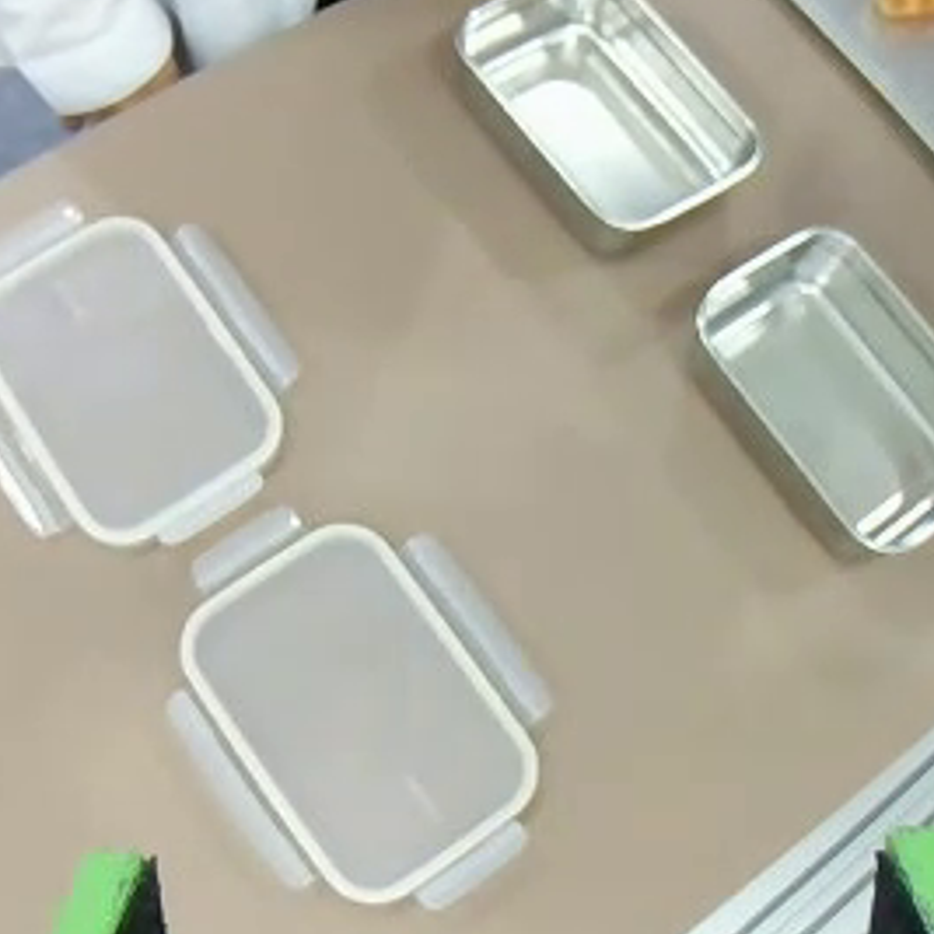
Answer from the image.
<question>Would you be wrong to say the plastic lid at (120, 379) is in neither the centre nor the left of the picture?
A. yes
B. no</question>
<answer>A.</answer>
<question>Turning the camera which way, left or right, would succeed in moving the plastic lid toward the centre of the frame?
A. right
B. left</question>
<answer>B.</answer>
